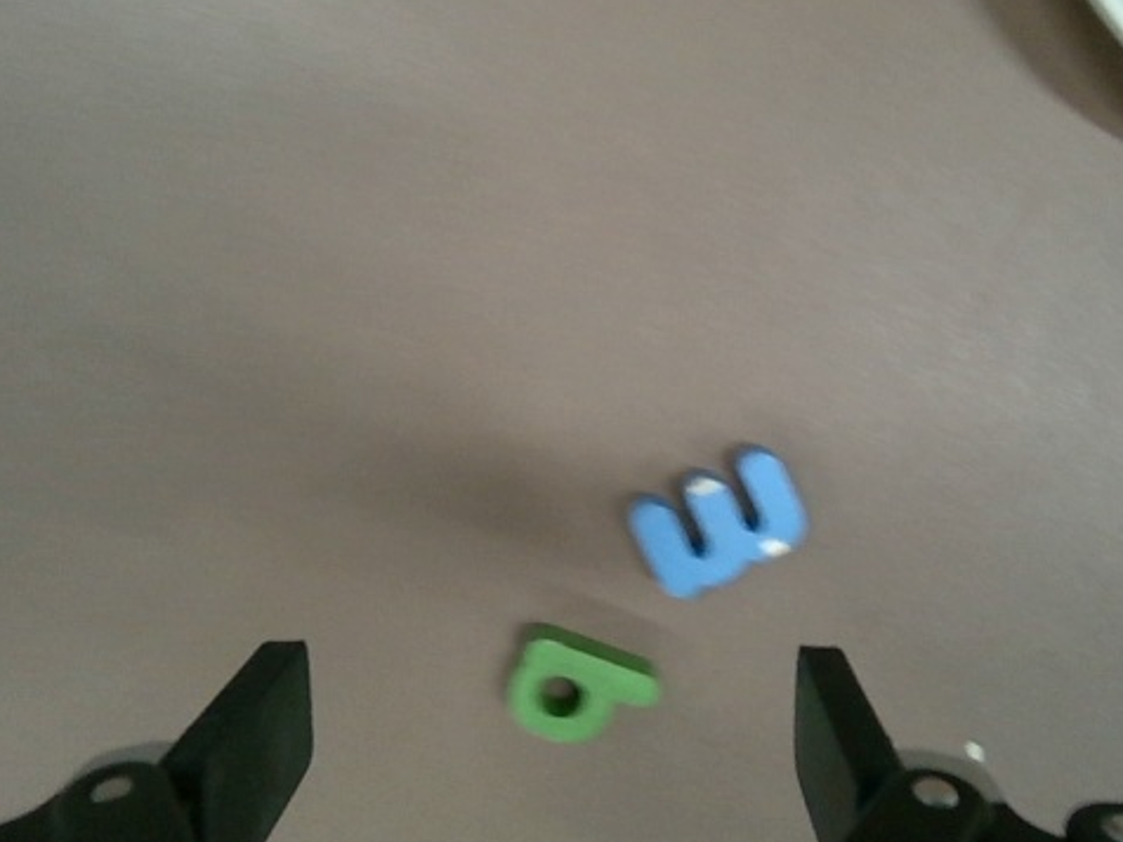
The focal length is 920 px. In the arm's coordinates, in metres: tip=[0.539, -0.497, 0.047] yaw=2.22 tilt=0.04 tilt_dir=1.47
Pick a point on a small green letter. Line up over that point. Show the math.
Small green letter: pixel (581, 685)
Where the gripper would land: (558, 594)
Offset right in the picture ≈ 0.004 m
Offset up in the picture ≈ -0.021 m
Picture right, in the arm's axes = (cos(yaw), sin(yaw)) = (cos(2.22), sin(2.22)) = (-0.605, 0.797)
Picture up, in the arm's axes = (-sin(yaw), cos(yaw)) = (-0.797, -0.605)
Move = offset right × picture right + offset up × picture up = 0.004 × (-0.605, 0.797) + (-0.021) × (-0.797, -0.605) = (0.014, 0.016) m
Goal = tip + move = (0.539, -0.497) + (0.014, 0.016) = (0.553, -0.481) m
Length of the move = √(0.014² + 0.016²) = 0.021 m
Lined up before moving (within 0.02 m)? 0.021 ≥ 0.02, so no
